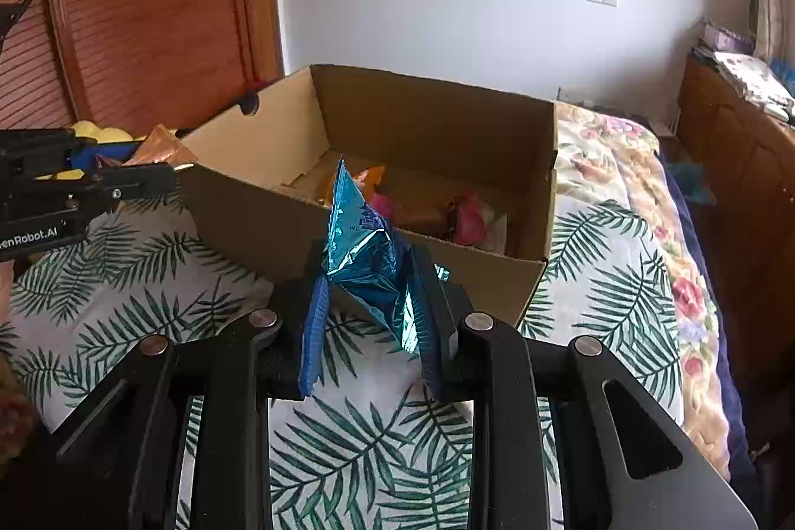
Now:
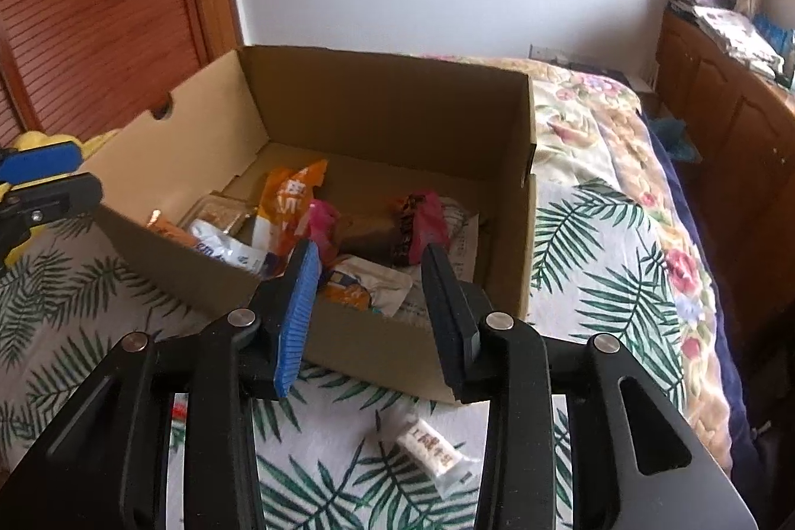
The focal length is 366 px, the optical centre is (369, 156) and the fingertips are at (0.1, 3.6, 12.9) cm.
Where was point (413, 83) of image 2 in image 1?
[460, 106]
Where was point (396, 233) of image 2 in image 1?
[443, 223]
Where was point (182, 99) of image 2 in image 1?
[264, 102]
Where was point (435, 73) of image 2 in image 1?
[479, 98]
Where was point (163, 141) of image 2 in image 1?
[248, 135]
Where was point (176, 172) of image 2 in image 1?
[253, 165]
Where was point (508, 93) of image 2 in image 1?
[537, 116]
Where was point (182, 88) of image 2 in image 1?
[267, 92]
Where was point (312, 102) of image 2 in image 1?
[374, 117]
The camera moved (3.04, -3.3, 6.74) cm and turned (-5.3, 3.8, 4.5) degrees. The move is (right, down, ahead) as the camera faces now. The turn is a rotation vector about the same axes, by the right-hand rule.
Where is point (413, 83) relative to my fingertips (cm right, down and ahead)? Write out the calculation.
Same point in image 1: (460, 106)
Lens distortion: too large to triangulate
Estimated depth ≈ 32.0 cm
Right of the camera ≈ 4.0 cm
Down from the camera ≈ -6.5 cm
From the fingertips = (right, down, depth) − fingertips = (4.0, -6.5, 32.0) − (0.1, 3.6, 12.9) = (3.9, -10.1, 19.1) cm
Would closing now pinch that exact spot? no
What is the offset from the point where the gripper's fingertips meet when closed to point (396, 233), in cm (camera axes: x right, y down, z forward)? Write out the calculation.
Same point in image 1: (443, 223)
Lens distortion: small
Corrected for the turn = (443, 223) rotated by (5.3, -3.8, -4.5) degrees = (421, 183)
Disparity in y = 183 − 233 = -50 px
Pixels from centre = 183 − 156 = 27 px
Depth = (focal length × move down − pixels from centre × move ahead) / disparity = (366 × (-3.3) − 27 × 6.74) / (-50) = (-1207.8 − 181.98) / (-50) = -1389.78 / (-50) = 27.8 cm
Right of the camera ≈ 2.2 cm
Down from the camera ≈ 5.9 cm
From the fingertips = (right, down, depth) − fingertips = (2.2, 5.9, 27.8) − (0.1, 3.6, 12.9) = (2.1, 2.3, 14.9) cm
Would closing now pinch that exact spot? no
